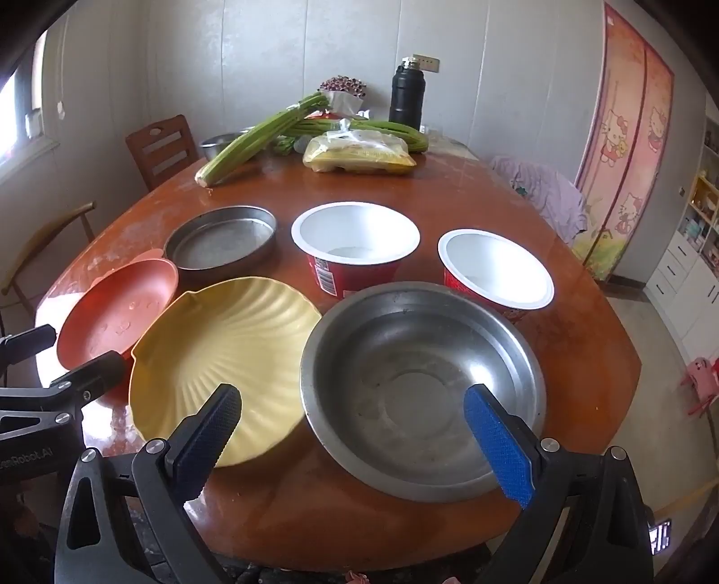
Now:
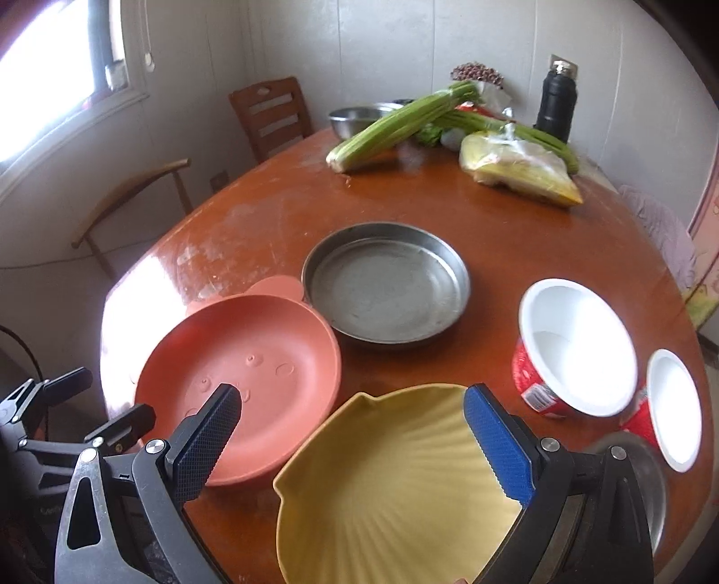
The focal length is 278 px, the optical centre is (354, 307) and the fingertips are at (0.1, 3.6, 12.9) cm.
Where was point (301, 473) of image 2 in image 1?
[149, 350]
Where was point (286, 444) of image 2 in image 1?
[140, 334]
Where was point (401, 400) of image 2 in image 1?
[215, 292]
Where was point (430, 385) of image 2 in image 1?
[233, 279]
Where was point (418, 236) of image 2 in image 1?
[248, 211]
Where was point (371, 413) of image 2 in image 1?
[197, 307]
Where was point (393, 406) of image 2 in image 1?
[211, 299]
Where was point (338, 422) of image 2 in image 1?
[173, 313]
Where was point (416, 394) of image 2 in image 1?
[225, 287]
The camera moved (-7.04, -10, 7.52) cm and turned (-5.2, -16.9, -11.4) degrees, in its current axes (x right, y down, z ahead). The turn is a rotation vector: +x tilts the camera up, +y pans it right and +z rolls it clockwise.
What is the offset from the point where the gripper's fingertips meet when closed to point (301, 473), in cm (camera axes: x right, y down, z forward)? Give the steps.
In image 1: (149, 350)
Lens distortion: too large to triangulate
Depth ≈ 12.8 cm
Right of the camera ≈ -2.9 cm
Down from the camera ≈ 8.9 cm
From the fingertips = (right, down, depth) − fingertips = (-2.9, 8.9, 12.8) − (0.1, 3.6, 12.9) = (-3.0, 5.3, -0.1) cm
Is that point where the fingertips would close? no
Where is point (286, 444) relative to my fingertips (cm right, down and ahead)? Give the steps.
In image 1: (140, 334)
Lens distortion: too large to triangulate
Depth ≈ 13.9 cm
Right of the camera ≈ -3.8 cm
Down from the camera ≈ 7.6 cm
From the fingertips = (right, down, depth) − fingertips = (-3.8, 7.6, 13.9) − (0.1, 3.6, 12.9) = (-3.9, 4.0, 1.0) cm
Is that point where the fingertips would close? no
